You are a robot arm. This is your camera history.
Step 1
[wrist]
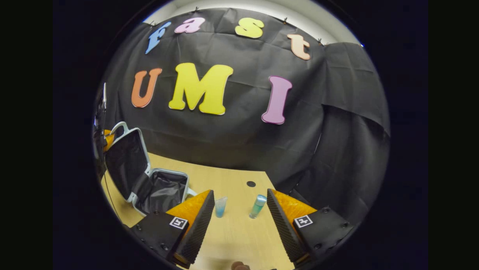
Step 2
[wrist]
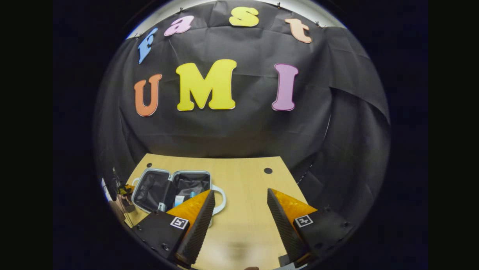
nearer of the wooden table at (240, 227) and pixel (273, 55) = the wooden table at (240, 227)
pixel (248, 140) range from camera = 33 inches
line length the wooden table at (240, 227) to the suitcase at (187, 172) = 16 inches
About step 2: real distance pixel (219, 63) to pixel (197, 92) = 9 inches
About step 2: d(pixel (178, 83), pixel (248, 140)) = 24 inches
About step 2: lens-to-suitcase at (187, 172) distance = 24 inches
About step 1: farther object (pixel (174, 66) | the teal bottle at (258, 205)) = pixel (174, 66)
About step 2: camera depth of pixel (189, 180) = 24 inches
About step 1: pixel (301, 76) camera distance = 29 inches
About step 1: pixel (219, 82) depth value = 27 inches
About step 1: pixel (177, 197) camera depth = 18 inches
